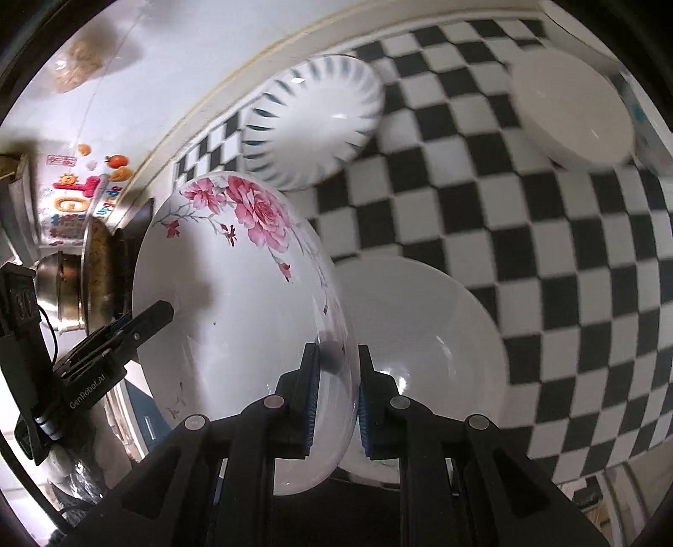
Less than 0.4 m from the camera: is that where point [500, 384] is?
yep

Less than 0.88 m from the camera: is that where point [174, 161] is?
yep

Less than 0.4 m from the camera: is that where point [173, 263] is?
yep

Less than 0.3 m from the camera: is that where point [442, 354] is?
yep

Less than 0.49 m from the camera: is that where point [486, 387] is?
yep

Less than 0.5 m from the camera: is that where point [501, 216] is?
yep

